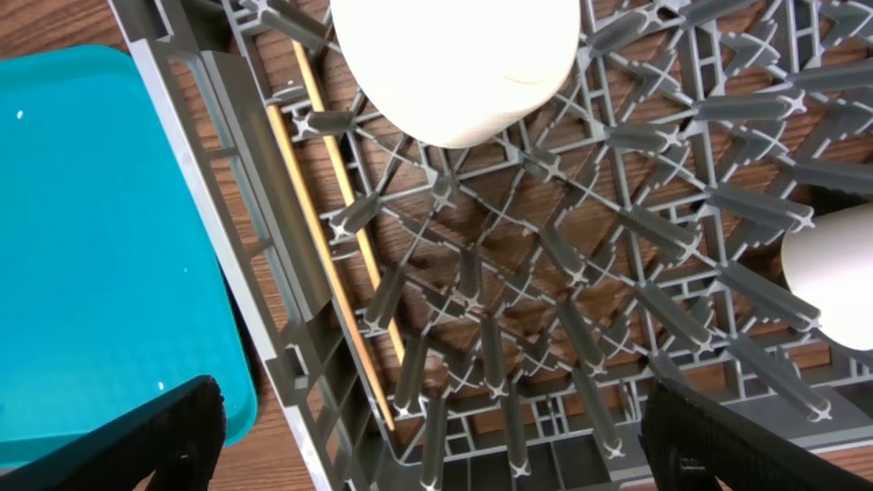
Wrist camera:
EE-frame delta to the grey dish rack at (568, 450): right: 3.8 in; down: 7.7 in; forward: 6.2 in
the teal tray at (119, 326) left/right of gripper: left
